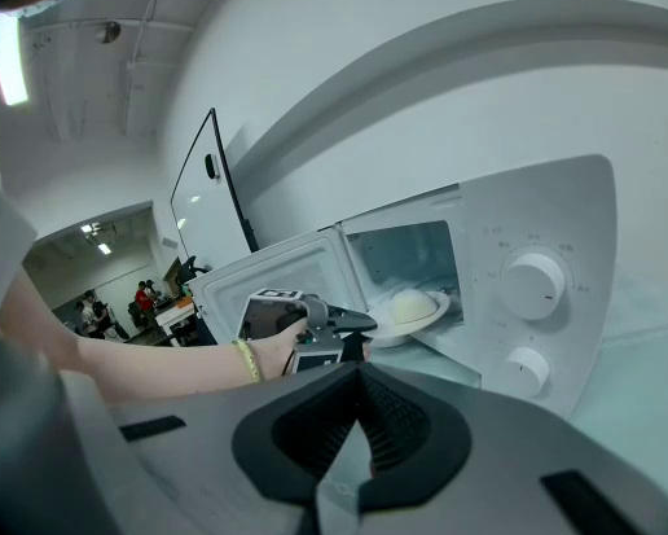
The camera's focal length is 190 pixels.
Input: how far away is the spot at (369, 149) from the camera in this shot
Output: about 681 millimetres
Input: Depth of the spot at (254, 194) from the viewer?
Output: about 1183 millimetres
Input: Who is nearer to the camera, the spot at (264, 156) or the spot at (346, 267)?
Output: the spot at (346, 267)
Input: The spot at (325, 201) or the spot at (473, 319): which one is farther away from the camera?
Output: the spot at (325, 201)
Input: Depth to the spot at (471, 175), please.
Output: about 509 millimetres
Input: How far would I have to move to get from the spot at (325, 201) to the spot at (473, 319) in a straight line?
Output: about 818 millimetres
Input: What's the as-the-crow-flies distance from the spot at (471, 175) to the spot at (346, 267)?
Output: about 515 millimetres
